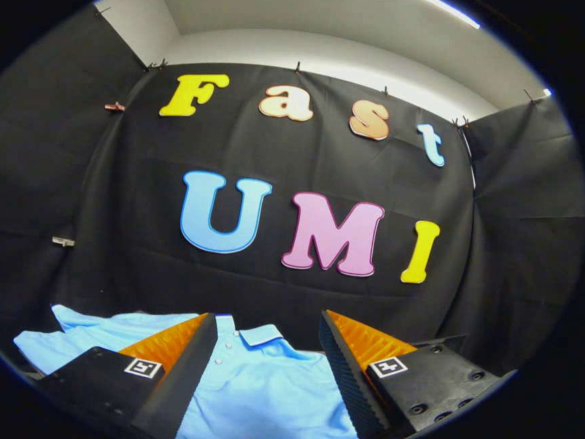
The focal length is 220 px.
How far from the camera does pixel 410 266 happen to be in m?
0.84

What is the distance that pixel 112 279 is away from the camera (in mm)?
670

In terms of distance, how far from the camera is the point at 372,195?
86.5cm

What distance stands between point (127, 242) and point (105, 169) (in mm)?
435

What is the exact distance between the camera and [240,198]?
0.80 meters

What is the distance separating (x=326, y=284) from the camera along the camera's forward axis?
2.570 feet

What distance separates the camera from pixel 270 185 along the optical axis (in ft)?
2.69

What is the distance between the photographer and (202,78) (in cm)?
87.1

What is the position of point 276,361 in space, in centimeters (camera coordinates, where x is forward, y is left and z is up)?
(26.3, 1.8, -25.0)

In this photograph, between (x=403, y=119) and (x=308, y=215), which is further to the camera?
(x=403, y=119)

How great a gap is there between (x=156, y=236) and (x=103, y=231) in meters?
0.31

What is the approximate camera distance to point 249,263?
0.76m

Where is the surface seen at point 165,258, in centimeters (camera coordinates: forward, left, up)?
(72.4, 48.5, -17.6)

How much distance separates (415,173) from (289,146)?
628 millimetres

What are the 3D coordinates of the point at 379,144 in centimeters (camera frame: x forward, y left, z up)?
(92.0, -42.3, 40.5)

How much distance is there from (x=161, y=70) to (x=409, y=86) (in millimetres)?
1716

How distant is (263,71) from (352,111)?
560 millimetres

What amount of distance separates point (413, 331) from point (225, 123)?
1.43m

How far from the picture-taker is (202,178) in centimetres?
78.7

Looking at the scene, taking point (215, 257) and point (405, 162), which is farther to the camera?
point (405, 162)
